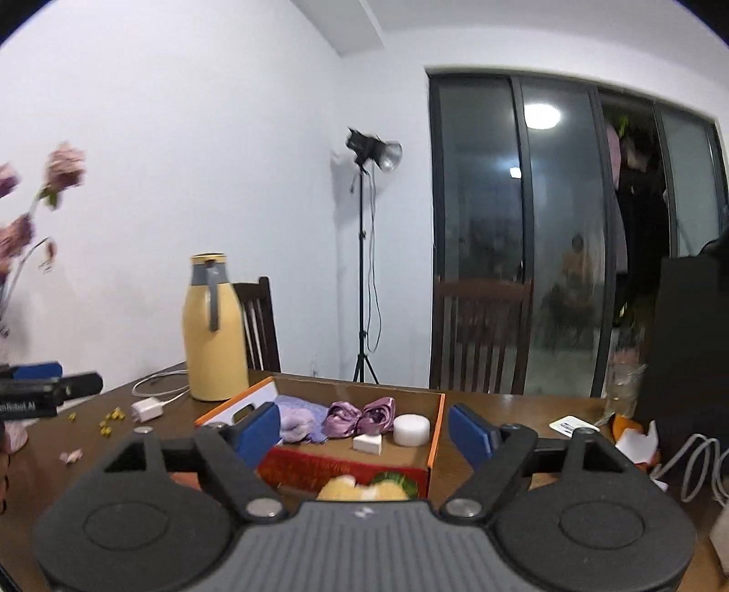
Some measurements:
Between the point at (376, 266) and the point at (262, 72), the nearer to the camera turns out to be the point at (262, 72).
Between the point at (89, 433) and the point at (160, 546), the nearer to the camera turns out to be the point at (160, 546).
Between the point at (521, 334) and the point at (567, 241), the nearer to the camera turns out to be the point at (521, 334).
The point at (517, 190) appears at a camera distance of 6.1 ft.
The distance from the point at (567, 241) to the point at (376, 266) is 4.1 ft.
